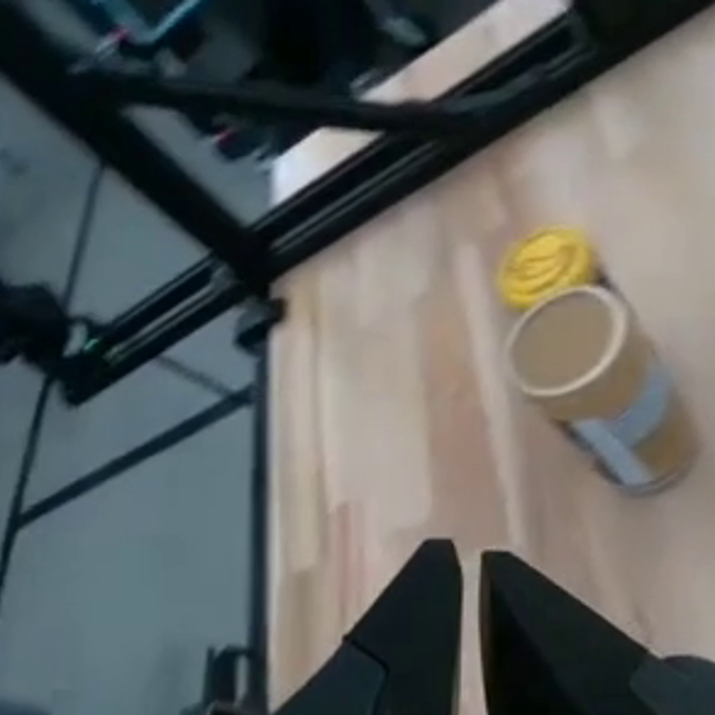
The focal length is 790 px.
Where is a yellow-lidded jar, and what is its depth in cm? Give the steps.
Location: (552, 259)
Opposite edges: (499, 280), (594, 249)
Span in pixels = √((594 − 499)² + (280 − 249)²) = 100 px
True span ≈ 4.8 cm
Depth = focal length × true span ÷ span in pixels = 790 × 4.8 ÷ 100 = 37.9 cm
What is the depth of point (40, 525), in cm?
253.1
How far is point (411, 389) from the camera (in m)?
0.562
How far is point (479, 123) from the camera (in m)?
0.626
